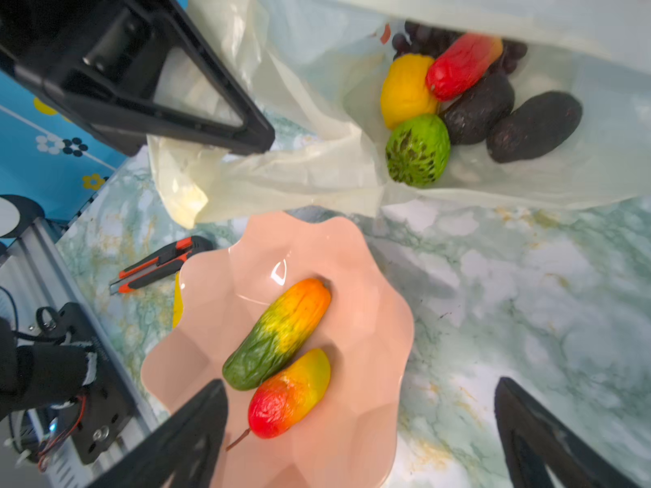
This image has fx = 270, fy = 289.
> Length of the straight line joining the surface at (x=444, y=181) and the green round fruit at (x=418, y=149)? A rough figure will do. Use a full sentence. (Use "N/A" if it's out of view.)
The surface at (x=444, y=181) and the green round fruit at (x=418, y=149) sit about 7 centimetres from each other.
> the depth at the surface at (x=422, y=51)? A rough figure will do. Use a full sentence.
Relative to the camera, the surface at (x=422, y=51) sits at a depth of 31 centimetres.
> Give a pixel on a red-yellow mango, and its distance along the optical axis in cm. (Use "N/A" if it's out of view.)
(x=289, y=393), 24 centimetres
